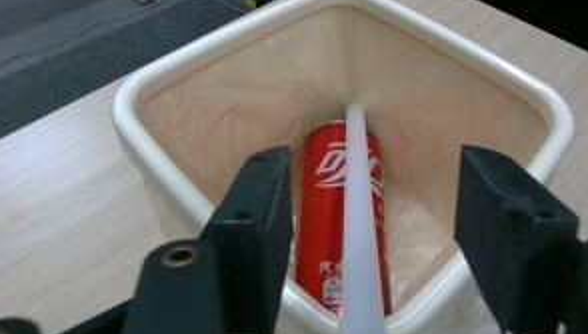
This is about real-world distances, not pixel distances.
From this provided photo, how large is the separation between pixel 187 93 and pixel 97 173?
17.7 centimetres

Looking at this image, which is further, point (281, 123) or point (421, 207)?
point (421, 207)

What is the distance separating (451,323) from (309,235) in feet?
0.330

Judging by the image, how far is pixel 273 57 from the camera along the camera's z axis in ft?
0.795

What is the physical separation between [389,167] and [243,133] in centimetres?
11.5

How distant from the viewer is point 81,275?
305 millimetres

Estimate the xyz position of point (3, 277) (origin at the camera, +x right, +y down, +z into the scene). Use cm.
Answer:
(-18.8, 7.1, 30.8)

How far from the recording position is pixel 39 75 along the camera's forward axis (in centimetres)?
138.4

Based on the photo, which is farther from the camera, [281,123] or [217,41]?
[281,123]

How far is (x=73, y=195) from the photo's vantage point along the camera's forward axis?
0.345 meters

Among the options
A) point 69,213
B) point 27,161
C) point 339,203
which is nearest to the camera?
point 339,203

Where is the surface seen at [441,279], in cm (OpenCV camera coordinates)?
(4.7, 3.6, 13.7)

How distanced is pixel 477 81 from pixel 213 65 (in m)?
0.134

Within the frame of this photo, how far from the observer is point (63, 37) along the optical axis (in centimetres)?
149.2

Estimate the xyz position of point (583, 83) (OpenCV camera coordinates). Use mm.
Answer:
(286, -83, 396)

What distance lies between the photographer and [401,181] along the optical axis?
12.41 inches

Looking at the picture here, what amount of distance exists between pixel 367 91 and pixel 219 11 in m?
1.404

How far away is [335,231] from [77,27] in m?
1.564

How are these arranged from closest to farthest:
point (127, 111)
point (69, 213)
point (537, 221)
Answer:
point (537, 221) < point (127, 111) < point (69, 213)

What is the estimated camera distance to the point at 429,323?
13.2cm

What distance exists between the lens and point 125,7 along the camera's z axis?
158.9 centimetres

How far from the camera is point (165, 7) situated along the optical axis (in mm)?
1583

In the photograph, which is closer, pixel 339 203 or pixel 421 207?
pixel 339 203
